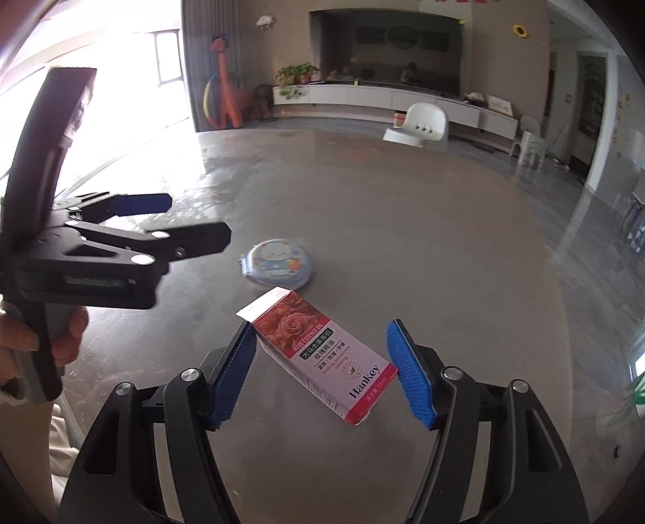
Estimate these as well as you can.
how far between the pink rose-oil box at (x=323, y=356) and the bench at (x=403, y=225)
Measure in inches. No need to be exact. 8 in
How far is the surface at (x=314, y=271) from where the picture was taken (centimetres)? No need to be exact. 21 cm
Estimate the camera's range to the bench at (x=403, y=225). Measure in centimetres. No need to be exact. 26 cm
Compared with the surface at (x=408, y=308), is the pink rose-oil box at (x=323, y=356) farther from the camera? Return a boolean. false
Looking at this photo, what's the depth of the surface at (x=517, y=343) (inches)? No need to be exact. 6 in
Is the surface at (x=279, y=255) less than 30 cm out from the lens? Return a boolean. true
